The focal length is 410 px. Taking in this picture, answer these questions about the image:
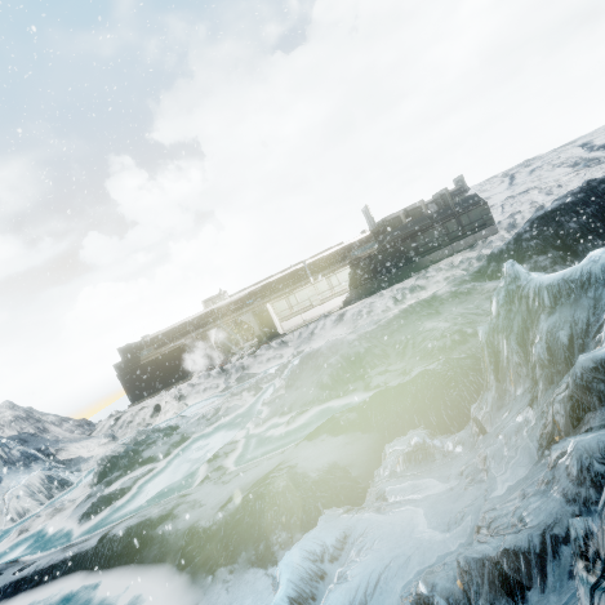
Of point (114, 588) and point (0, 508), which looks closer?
point (114, 588)

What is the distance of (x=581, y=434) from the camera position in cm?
381

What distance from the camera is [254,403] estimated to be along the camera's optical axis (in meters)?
20.4

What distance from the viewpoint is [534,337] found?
5128 mm

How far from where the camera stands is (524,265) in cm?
1918

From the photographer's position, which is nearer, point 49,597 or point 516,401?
point 516,401

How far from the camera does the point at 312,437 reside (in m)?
11.2

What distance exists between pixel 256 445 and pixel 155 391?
2206cm

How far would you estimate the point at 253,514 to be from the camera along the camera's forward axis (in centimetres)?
832

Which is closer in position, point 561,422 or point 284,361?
point 561,422

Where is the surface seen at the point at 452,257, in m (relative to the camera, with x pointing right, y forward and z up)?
(11.60, 32.80, 3.36)

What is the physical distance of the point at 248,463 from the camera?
12711 millimetres

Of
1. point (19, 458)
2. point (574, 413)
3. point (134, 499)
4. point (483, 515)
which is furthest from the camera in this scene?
point (19, 458)

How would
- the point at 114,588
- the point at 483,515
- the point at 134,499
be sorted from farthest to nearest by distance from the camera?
the point at 134,499 → the point at 114,588 → the point at 483,515

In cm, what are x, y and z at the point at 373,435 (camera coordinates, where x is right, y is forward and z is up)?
(166, 957, -316)

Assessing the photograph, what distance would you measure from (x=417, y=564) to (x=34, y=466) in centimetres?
2590

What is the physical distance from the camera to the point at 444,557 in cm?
444

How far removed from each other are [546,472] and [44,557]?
14.7 m

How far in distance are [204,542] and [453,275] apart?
23642 mm

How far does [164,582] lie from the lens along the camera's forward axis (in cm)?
832

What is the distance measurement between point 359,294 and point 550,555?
29.7 m

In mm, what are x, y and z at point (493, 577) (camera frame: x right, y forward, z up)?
(1659, 3471, -2400)

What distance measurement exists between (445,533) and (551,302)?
3.02 meters
